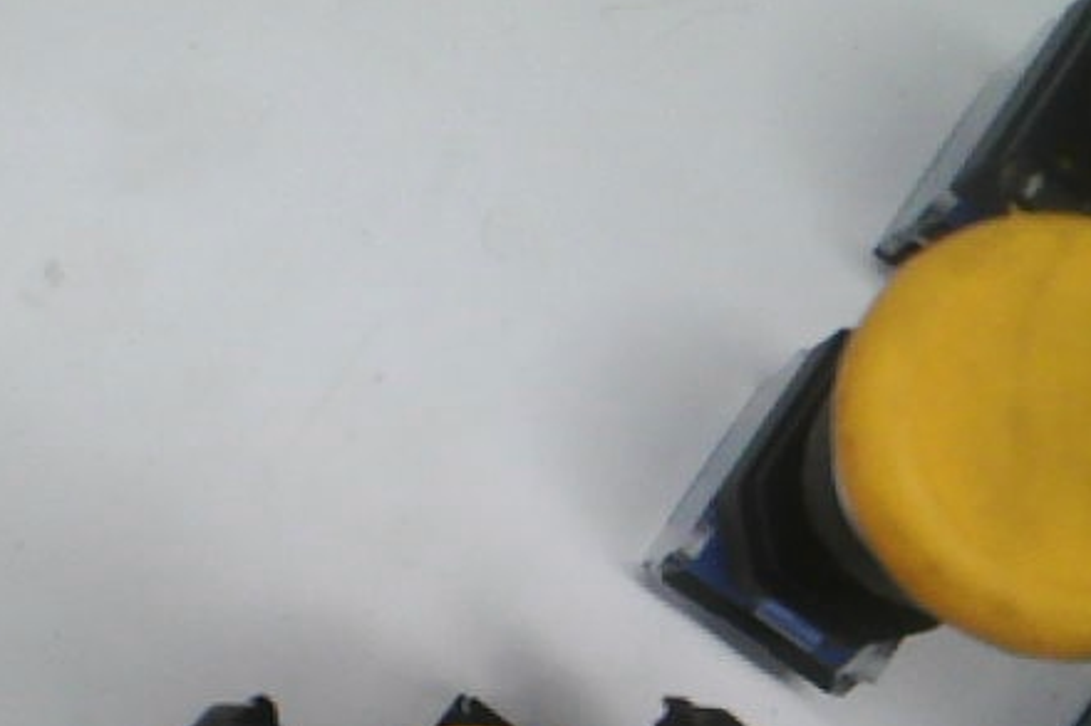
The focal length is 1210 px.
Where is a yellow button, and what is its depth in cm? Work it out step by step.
Pixel: (1042, 427)
Endpoints: (1043, 216), (1043, 655)
Size in the image = 655 − 216 = 439 px
Physical size ≈ 3.7 cm
Distance = focal length × physical size / size in the image = 1210 × 3.7 / 439 = 10.2 cm
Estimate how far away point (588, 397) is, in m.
0.176
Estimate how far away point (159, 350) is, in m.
0.173
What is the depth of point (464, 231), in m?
0.178
